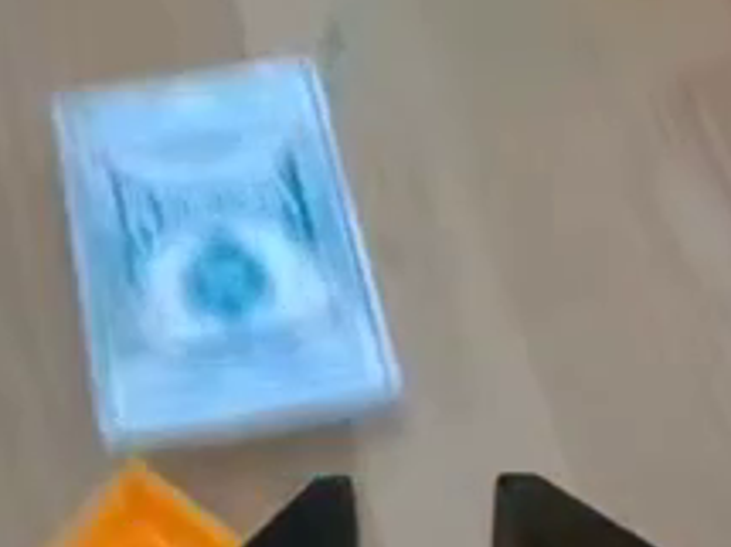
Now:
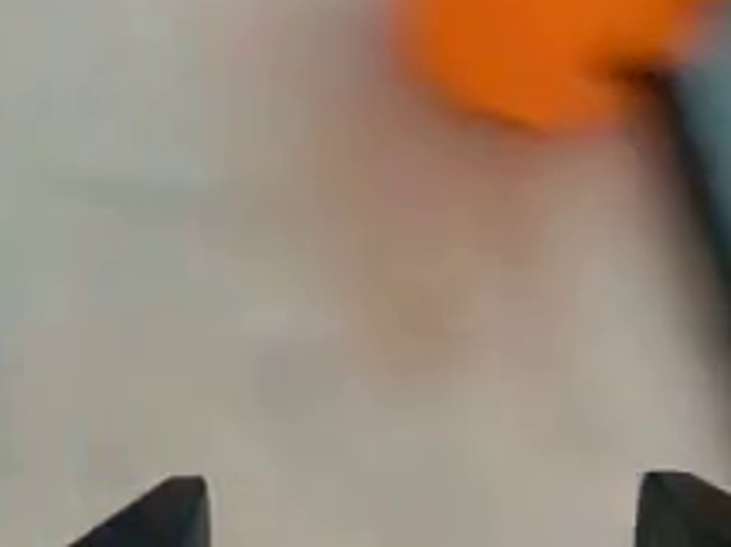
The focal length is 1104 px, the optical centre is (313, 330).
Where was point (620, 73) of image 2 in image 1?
out of view
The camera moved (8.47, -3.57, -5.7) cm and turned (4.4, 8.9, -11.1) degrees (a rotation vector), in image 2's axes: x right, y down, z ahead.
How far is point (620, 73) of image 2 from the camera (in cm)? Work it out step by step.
Same point in image 1: out of view, so can't triangulate
Estimated depth: about 41.2 cm
